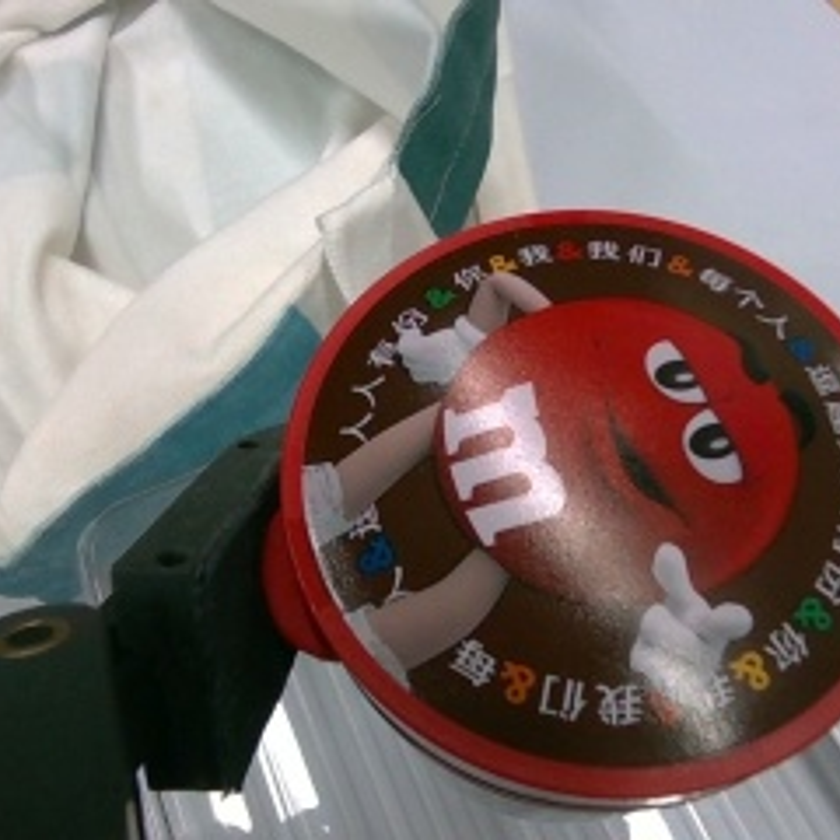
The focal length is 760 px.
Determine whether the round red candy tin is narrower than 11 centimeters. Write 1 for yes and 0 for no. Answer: 1
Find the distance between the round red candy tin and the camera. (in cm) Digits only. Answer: 7.7
